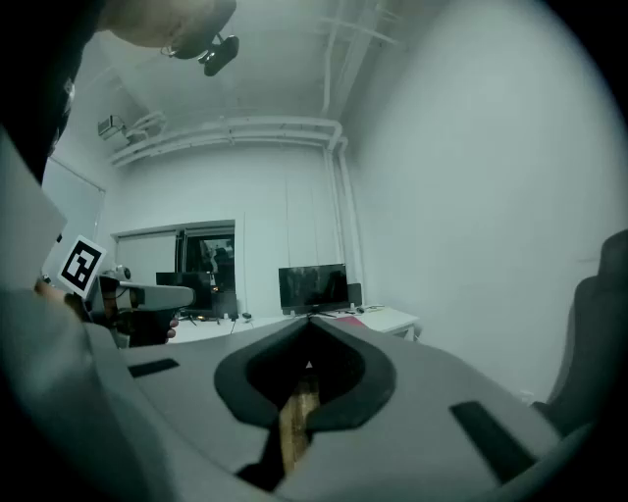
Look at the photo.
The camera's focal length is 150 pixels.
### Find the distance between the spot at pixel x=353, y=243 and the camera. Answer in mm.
Approximately 1643mm.

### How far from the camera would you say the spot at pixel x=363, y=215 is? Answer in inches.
Approximately 68.0in.

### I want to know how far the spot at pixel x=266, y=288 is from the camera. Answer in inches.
Approximately 57.6in.

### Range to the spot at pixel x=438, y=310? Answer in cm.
Approximately 85.9cm.

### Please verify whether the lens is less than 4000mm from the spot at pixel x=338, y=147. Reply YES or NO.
YES.

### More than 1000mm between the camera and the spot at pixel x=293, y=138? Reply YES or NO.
YES.

